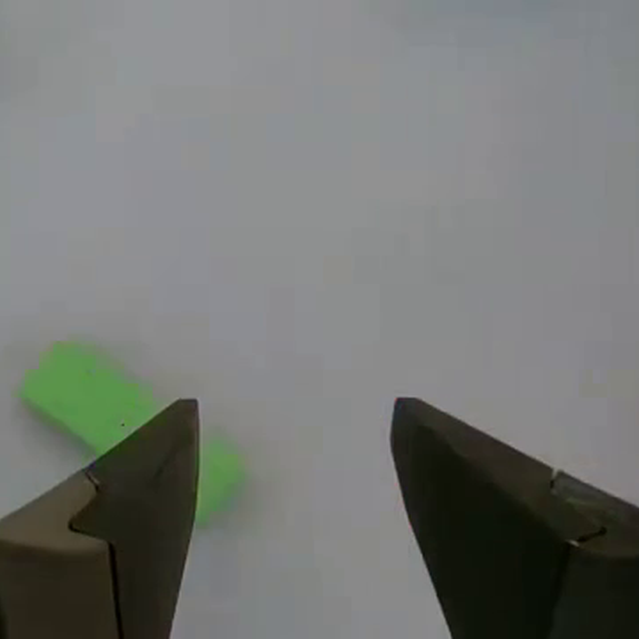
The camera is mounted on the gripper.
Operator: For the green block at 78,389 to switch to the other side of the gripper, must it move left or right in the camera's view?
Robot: Right.
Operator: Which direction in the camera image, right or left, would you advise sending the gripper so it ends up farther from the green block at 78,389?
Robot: Right.
